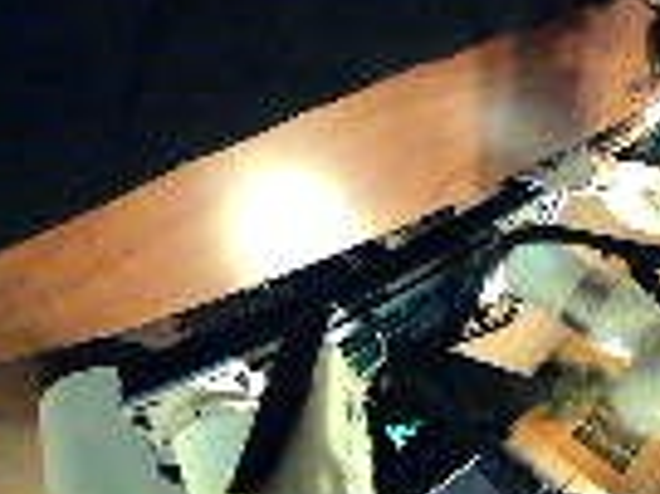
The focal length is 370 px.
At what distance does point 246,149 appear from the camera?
0.623ft

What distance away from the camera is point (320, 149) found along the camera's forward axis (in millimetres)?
210

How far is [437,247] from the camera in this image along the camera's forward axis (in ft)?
1.439

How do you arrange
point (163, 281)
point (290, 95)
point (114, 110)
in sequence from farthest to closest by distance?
1. point (163, 281)
2. point (290, 95)
3. point (114, 110)

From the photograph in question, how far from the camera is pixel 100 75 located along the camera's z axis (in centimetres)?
12.4

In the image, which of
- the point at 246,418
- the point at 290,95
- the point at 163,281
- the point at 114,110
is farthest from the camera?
the point at 246,418

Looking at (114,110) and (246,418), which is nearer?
(114,110)

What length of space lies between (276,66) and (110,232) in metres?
0.119

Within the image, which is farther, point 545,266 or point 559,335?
point 559,335

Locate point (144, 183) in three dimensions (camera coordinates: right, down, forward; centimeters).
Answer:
(-8.4, -2.4, 15.8)

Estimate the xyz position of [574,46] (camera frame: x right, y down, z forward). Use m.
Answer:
(0.243, -0.187, 0.279)

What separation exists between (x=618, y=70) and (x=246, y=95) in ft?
1.578

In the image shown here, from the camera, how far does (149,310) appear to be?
0.217 meters

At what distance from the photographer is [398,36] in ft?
0.574

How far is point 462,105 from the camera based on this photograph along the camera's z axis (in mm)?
246

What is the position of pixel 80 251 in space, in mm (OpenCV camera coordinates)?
(-128, 10, 177)

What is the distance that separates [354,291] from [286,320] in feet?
0.254

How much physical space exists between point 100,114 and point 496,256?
19.22 inches

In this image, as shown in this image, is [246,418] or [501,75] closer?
[501,75]

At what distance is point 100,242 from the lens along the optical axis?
180 millimetres

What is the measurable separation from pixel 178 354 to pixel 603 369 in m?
5.146

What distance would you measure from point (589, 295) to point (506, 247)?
131 millimetres

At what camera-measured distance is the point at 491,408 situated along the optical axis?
0.462m
